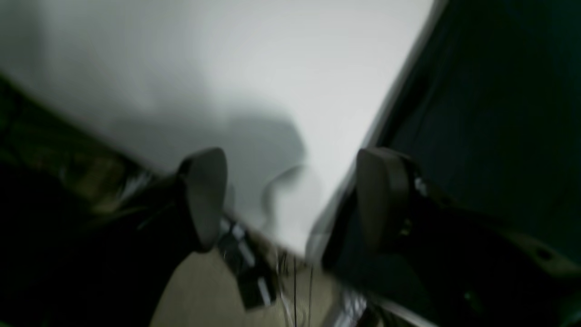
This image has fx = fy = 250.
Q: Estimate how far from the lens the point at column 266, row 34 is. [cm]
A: That's 17.5 centimetres.
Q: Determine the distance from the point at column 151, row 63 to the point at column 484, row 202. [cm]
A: 26.2 centimetres
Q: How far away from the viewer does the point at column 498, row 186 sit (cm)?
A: About 18.1 centimetres.
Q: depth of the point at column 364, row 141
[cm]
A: Depth: 17.7 centimetres.
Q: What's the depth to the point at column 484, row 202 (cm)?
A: That's 18.1 centimetres.
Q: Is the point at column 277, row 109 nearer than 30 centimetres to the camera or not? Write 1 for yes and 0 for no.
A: 1
